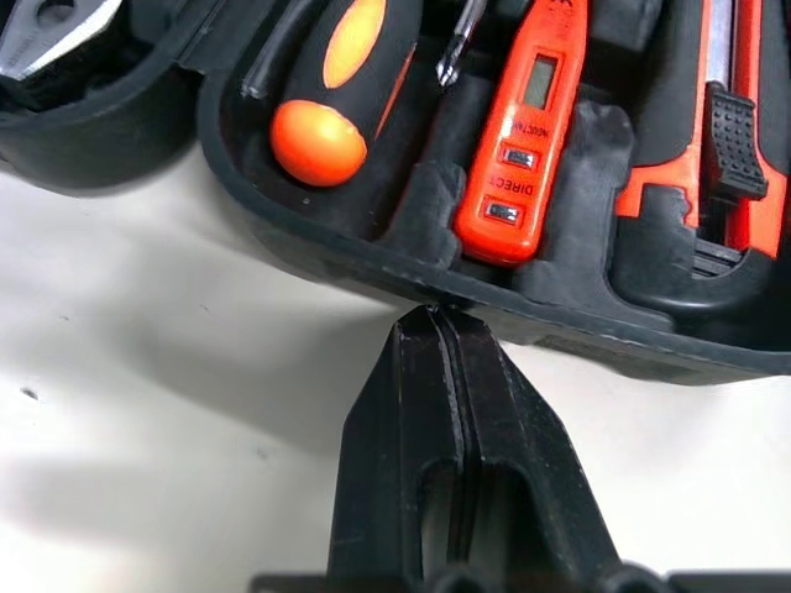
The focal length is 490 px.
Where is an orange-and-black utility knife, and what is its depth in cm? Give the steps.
Position in the image: (501, 215)
Edges: (488, 119), (564, 138)
Apparent span = sqrt((564 - 488)**2 + (138 - 119)**2) = 78 px
True span ~ 1.7 cm
Distance from the camera = focal length * true span / apparent span = 490 * 1.7 / 78 = 10.7 cm
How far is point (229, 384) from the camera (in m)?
0.102
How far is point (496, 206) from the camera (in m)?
0.102
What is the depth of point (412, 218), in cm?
10.0
